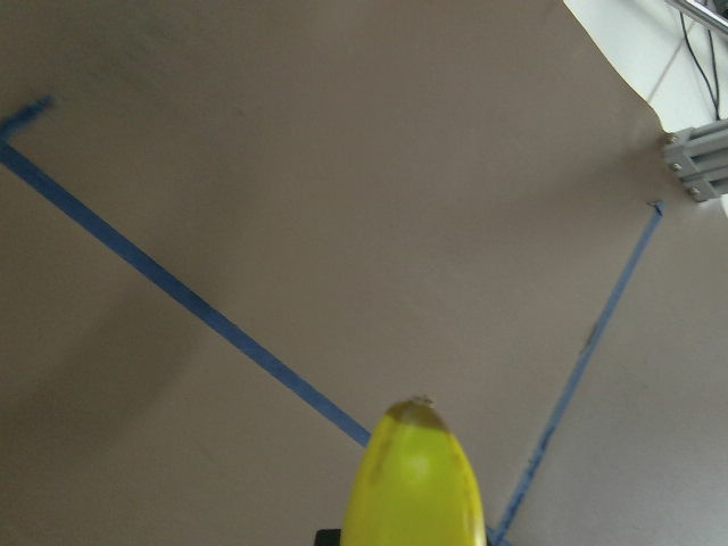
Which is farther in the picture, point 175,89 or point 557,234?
point 557,234

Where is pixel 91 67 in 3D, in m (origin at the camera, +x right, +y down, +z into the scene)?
(-0.154, -0.118, 0.297)

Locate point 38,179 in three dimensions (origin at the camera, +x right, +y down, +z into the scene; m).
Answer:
(-0.175, -0.052, 0.283)

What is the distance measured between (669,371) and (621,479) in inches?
4.35

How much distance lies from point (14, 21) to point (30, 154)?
7.3 cm

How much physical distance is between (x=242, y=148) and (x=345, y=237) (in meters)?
0.09

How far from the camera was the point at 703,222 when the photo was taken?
51.9 centimetres

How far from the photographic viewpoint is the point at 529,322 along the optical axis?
417 millimetres

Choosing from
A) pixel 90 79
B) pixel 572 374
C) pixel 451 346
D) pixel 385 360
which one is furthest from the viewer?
pixel 572 374

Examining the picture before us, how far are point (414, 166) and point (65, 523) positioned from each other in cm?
30.4

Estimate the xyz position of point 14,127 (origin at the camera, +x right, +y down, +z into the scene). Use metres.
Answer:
(-0.186, -0.079, 0.280)

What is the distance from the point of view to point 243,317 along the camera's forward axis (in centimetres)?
32.3

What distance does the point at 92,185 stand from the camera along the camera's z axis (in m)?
0.29

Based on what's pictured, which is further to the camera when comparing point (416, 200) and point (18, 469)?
point (416, 200)

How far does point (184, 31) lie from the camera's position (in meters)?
0.32

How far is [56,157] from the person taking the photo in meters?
0.29

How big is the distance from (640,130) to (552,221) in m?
0.15

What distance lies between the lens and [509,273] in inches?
16.20

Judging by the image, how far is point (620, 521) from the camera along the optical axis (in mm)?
441

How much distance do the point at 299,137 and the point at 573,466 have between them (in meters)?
0.33

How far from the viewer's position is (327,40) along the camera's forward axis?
1.183ft

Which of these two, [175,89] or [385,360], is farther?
[385,360]

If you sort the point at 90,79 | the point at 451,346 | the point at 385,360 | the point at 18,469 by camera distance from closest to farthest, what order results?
the point at 18,469
the point at 90,79
the point at 385,360
the point at 451,346
